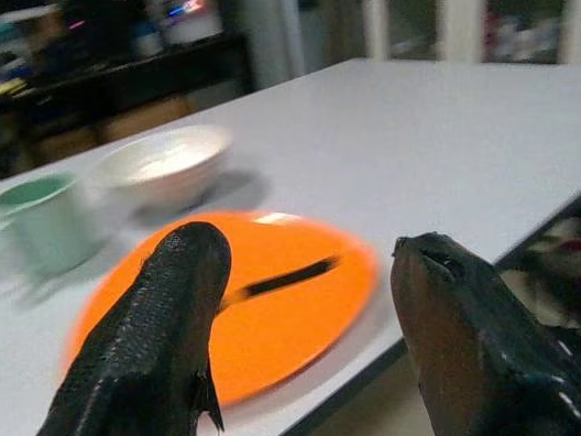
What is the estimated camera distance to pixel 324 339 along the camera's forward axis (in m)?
0.302

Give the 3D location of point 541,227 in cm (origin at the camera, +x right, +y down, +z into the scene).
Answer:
(21.5, 0.8, 39.2)

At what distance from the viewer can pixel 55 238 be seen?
1.349ft

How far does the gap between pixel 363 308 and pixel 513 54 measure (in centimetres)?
116.3

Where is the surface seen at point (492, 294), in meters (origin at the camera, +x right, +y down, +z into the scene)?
(0.031, 0.012, 0.071)

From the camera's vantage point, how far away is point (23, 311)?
389mm

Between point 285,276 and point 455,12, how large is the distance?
117.5cm

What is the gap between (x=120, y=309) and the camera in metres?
0.066

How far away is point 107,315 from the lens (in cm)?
6.7

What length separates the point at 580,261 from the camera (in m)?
1.024

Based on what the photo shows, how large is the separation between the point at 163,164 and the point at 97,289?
20.8 cm

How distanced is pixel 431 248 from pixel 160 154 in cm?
52.4

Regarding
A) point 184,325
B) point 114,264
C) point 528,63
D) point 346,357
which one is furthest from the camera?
point 528,63

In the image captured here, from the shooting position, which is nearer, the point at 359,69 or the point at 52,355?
the point at 52,355

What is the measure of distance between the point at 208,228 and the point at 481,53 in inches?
53.28

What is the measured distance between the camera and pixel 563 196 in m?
0.424

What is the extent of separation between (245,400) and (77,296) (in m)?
0.210

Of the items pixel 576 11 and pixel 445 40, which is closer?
pixel 576 11

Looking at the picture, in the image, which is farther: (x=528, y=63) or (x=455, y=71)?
(x=528, y=63)

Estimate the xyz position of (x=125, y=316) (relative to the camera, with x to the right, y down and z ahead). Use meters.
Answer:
(-0.024, 0.014, 0.064)

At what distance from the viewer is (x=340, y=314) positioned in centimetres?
31.8

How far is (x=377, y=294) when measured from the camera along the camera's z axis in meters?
0.333

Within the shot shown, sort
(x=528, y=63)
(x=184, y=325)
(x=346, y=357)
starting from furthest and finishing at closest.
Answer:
1. (x=528, y=63)
2. (x=346, y=357)
3. (x=184, y=325)
